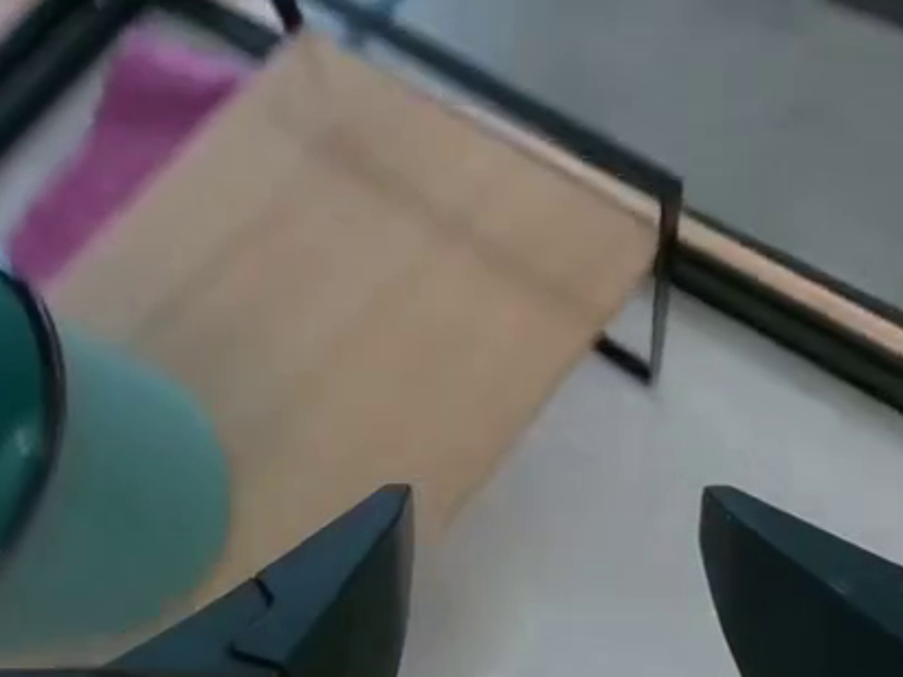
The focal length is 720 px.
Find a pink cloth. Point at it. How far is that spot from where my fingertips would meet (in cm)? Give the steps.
Where the fingertips would meet: pixel (581, 520), depth ≈ 10.9 cm
Pink cloth: pixel (168, 80), depth ≈ 48.6 cm
Ahead = object depth - fingertip depth = 48.6 - 10.9 = 37.7 cm
Right of the fingertips ≈ -24.6 cm
Down from the fingertips ≈ -23.7 cm
Distance = √(ahead² + right² + down²) = √(37.7² + (-24.6)² + (-23.7)²) = 50.9 cm
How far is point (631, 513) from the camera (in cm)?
37.8
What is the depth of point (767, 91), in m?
1.37
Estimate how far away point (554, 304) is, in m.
0.25
